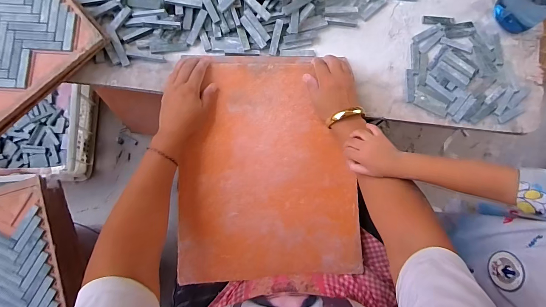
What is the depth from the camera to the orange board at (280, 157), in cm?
49.6
